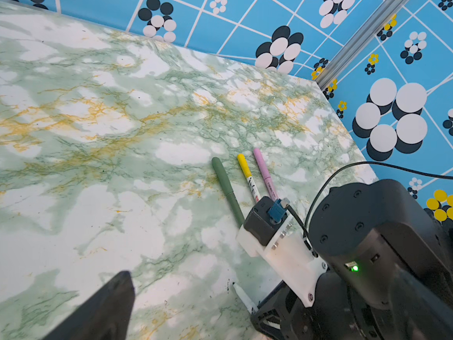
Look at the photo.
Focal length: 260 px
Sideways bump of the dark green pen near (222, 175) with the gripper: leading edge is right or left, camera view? Left
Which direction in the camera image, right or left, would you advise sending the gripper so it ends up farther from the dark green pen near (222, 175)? Right
